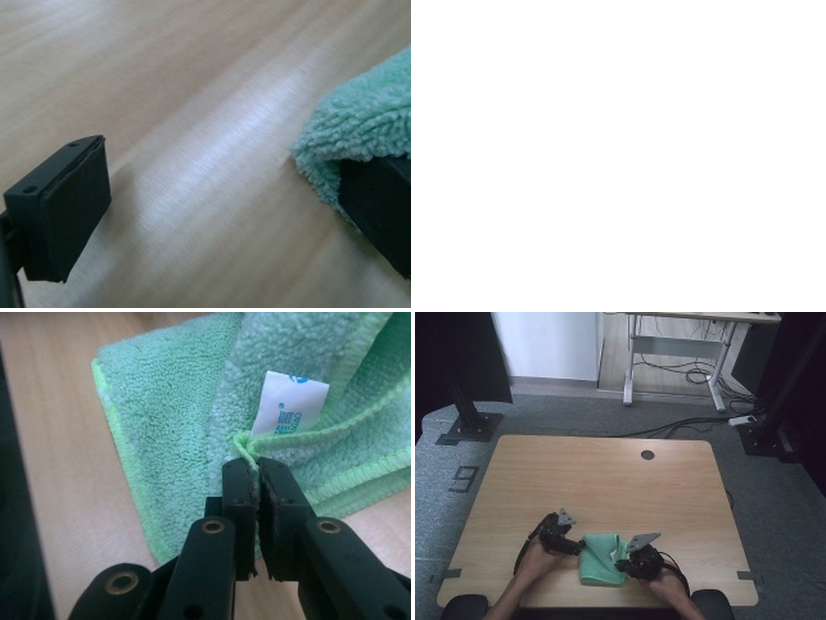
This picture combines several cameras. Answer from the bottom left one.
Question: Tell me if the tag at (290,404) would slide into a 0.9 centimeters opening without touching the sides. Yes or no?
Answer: No

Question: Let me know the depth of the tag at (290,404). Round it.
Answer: Roughly 9 centimeters

